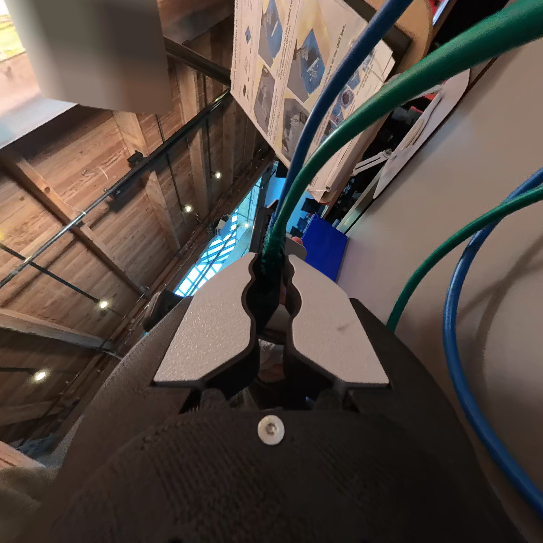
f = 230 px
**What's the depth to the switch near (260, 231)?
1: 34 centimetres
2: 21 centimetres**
2

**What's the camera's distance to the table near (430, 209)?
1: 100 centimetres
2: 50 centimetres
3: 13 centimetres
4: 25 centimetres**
4

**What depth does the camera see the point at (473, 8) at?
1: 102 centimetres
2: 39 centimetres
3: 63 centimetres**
1

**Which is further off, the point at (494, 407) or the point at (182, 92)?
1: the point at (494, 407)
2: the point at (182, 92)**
2

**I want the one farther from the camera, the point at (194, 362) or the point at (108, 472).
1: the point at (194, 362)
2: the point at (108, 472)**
1

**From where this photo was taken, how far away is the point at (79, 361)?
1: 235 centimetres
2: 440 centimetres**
2

